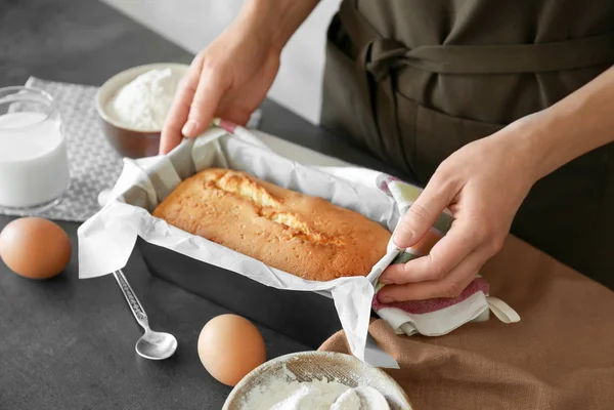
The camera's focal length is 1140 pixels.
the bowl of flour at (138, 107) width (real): 10 centimetres
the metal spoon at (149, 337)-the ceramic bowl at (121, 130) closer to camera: The metal spoon
